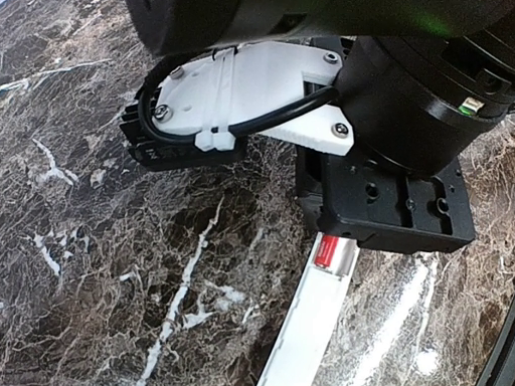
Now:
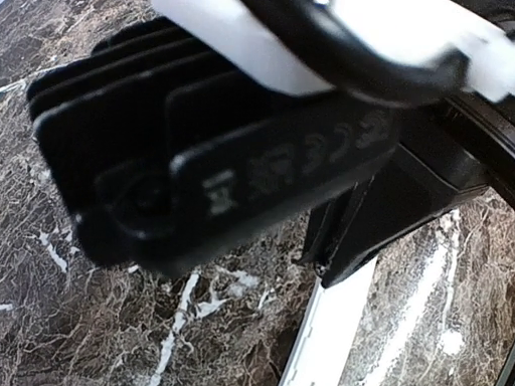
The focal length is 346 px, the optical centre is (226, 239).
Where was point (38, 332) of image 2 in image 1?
[28, 332]
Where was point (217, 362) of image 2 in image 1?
[201, 371]
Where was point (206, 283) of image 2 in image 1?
[194, 296]
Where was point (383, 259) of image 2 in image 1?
[363, 283]
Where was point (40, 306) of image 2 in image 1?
[31, 306]
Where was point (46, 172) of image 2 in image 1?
[44, 175]
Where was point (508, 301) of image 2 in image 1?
[481, 328]
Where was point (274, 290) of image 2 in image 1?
[258, 306]
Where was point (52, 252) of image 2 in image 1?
[46, 255]
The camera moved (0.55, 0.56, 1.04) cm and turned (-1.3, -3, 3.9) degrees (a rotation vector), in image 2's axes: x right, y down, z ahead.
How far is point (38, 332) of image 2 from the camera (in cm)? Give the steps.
Match in image 1: (28, 332)
Lens distortion: too large to triangulate
Depth by eye ≈ 21.4 cm
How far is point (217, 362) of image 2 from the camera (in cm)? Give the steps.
Match in image 1: (201, 371)
Lens distortion: too large to triangulate
Depth by eye ≈ 20.1 cm
